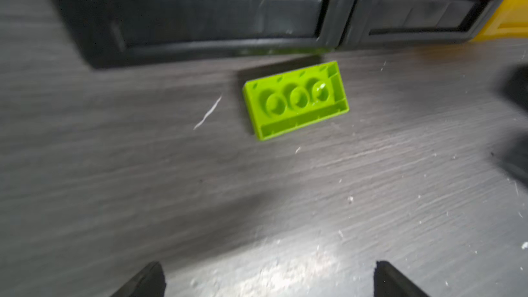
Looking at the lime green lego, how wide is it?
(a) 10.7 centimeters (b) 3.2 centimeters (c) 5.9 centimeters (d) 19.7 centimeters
(b)
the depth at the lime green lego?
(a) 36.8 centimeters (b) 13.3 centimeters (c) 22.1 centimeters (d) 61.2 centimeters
(b)
